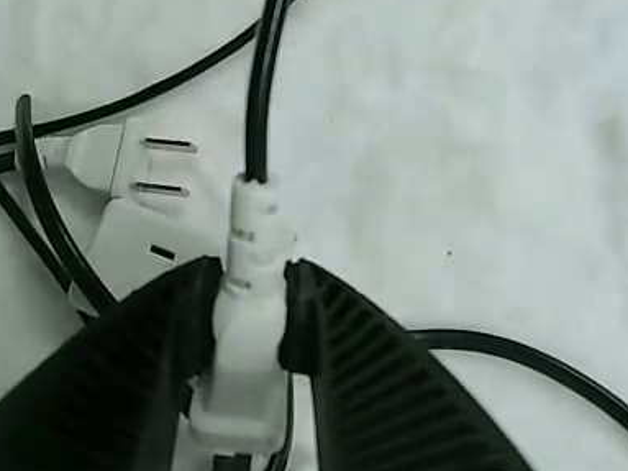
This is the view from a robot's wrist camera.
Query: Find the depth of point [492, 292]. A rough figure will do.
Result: That's 0.19 meters.
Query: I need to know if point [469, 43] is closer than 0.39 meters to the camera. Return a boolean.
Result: true
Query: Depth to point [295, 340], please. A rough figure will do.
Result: Depth: 0.13 meters.
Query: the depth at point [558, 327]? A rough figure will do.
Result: Approximately 0.18 meters.
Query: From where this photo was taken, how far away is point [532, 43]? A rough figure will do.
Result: Approximately 0.20 meters.
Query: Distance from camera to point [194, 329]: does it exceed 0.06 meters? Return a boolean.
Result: true
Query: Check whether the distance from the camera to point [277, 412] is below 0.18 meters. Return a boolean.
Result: true
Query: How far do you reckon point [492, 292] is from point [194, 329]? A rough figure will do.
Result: I'd say 0.09 meters.
